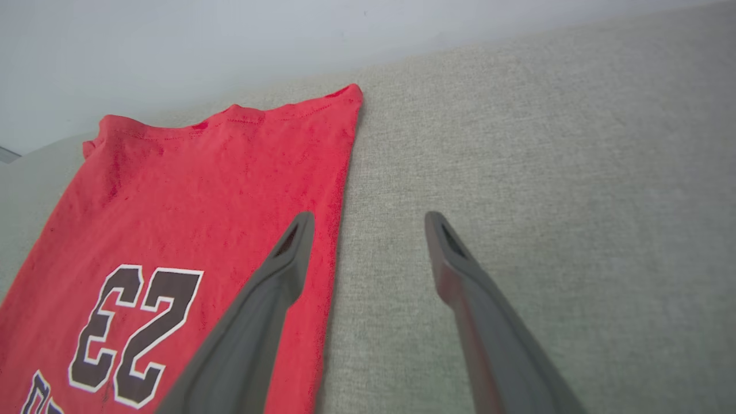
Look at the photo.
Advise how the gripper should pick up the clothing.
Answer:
Pinch a raised fold or edge of the fabric gently and lift slowly so it doesn't snag or slip.
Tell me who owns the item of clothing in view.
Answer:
The photo can't show who owns it.
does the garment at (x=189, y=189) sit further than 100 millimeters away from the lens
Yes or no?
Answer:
Yes.
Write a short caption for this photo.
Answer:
Red number 23 jersey before a gripper
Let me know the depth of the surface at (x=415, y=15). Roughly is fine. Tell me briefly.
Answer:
About 347 millimeters from the camera.
